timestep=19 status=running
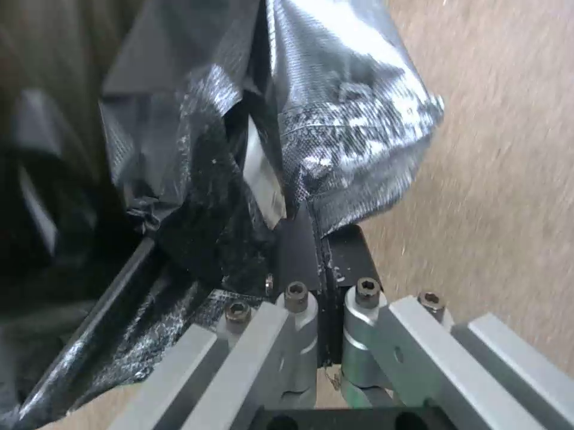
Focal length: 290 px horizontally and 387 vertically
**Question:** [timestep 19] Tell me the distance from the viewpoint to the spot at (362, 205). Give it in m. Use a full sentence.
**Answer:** Measured from the camera, the spot at (362, 205) is 0.123 m away.

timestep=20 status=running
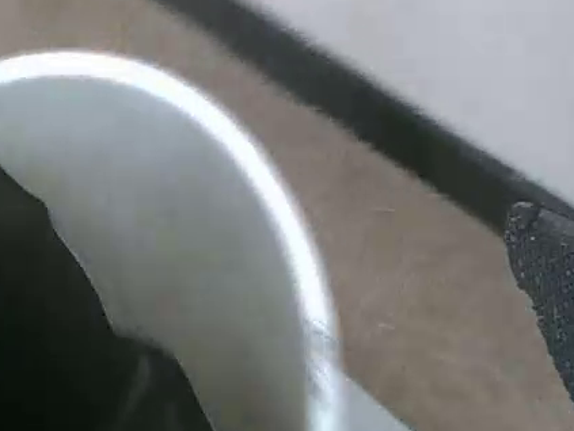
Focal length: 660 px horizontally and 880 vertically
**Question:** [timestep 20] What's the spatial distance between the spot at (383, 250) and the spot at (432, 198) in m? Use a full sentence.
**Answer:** The vector from the spot at (383, 250) to the spot at (432, 198) has a length of 0.058 m.

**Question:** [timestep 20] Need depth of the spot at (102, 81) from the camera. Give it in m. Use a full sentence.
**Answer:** Measured from the camera, the spot at (102, 81) is 0.322 m away.

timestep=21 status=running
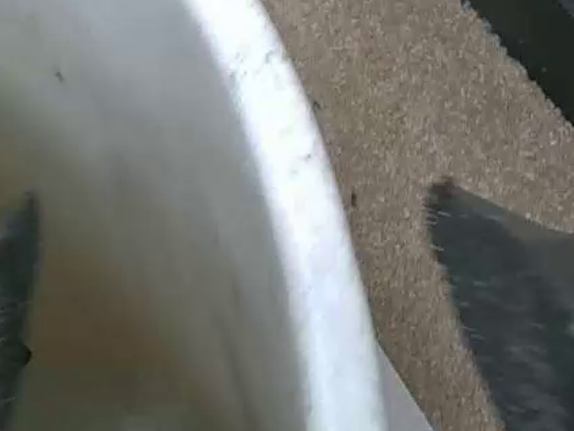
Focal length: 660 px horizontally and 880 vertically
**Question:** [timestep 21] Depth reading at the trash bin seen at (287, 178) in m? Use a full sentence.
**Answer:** From the look of it, the trash bin seen at (287, 178) is 0.116 m from the camera.

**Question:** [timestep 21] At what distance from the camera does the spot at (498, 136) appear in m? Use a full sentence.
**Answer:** Measured from the camera, the spot at (498, 136) is 0.432 m away.

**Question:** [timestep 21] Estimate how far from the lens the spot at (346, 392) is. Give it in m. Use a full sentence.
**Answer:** From the look of it, the spot at (346, 392) is 0.103 m from the camera.

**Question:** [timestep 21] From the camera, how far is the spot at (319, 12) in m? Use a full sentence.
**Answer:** The z-distance from the camera to the spot at (319, 12) is 0.463 m.

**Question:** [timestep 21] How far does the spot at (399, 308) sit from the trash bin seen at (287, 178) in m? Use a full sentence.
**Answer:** distance from the trash bin seen at (287, 178) to the spot at (399, 308) is roughly 0.292 m

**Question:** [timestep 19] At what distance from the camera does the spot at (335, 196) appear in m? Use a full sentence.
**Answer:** The spot at (335, 196) has a depth from the camera of 0.123 m.

